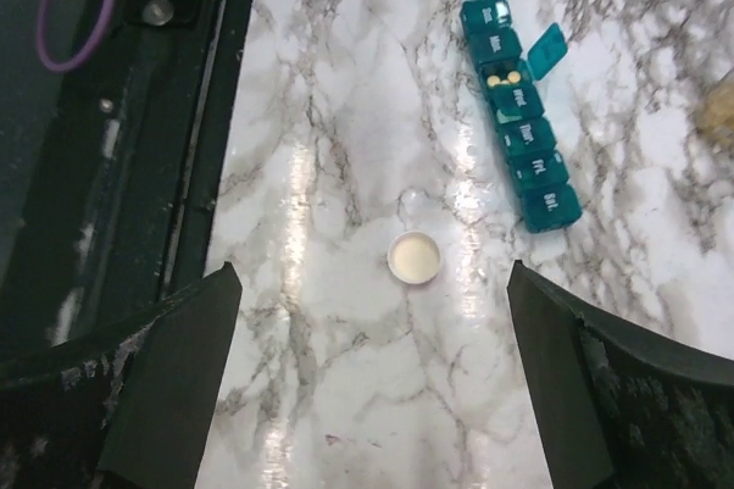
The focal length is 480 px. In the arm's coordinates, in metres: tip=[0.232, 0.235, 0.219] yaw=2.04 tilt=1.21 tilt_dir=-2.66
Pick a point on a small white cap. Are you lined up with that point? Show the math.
Small white cap: at (413, 254)
Spot straight below the gripper: (390, 342)
Offset right in the image ≈ 0.019 m
Offset up in the image ≈ 0.064 m
Image right, in the arm's axes = (cos(yaw), sin(yaw)) = (cos(2.04), sin(2.04)) = (-0.452, 0.892)
Image up, in the arm's axes = (-sin(yaw), cos(yaw)) = (-0.892, -0.452)
Move = offset right * image right + offset up * image up = 0.019 * (-0.452, 0.892) + 0.064 * (-0.892, -0.452) = (-0.066, -0.012) m
New position = tip + move = (0.232, 0.235) + (-0.066, -0.012) = (0.166, 0.223) m
Distance to move = sqrt((-0.066)^2 + (-0.012)^2) = 0.067 m
Lined up (within 0.02 m)? 0.067 >= 0.02, so no
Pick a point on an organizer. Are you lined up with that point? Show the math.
Organizer: at (507, 77)
Spot straight below the gripper: (390, 342)
Offset right in the image ≈ 0.097 m
Offset up in the image ≈ 0.202 m
Image right, in the arm's axes = (cos(yaw), sin(yaw)) = (cos(2.04), sin(2.04)) = (-0.452, 0.892)
Image up, in the arm's axes = (-sin(yaw), cos(yaw)) = (-0.892, -0.452)
Move = offset right * image right + offset up * image up = 0.097 * (-0.452, 0.892) + 0.202 * (-0.892, -0.452) = (-0.224, -0.005) m
New position = tip + move = (0.232, 0.235) + (-0.224, -0.005) = (0.008, 0.230) m
Distance to move = sqrt((-0.224)^2 + (-0.005)^2) = 0.224 m
Lined up (within 0.02 m)? 0.224 >= 0.02, so no
